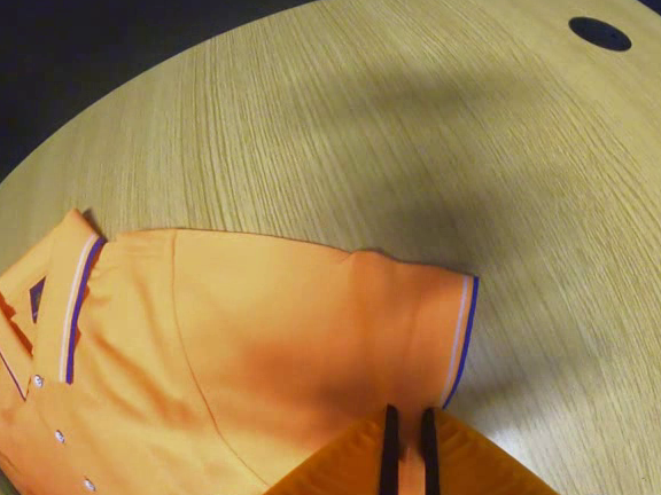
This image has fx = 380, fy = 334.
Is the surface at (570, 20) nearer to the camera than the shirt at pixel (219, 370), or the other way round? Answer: the shirt at pixel (219, 370)
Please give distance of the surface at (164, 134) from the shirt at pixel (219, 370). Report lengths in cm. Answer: roughly 18.4 centimetres
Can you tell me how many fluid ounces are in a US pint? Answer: There are 16 US fluid ounces in a US pint.
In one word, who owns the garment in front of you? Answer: Unknown
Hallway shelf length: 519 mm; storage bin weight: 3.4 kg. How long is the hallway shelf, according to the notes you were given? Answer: The hallway shelf is 519 mm long.
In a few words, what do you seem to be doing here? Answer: Handling or folding a garment.
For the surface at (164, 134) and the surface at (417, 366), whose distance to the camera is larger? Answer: the surface at (164, 134)
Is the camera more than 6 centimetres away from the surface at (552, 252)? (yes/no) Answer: yes
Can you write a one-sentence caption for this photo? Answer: A gripper reaches toward the sleeve of an orange polo shirt lying on a wood-grain table.
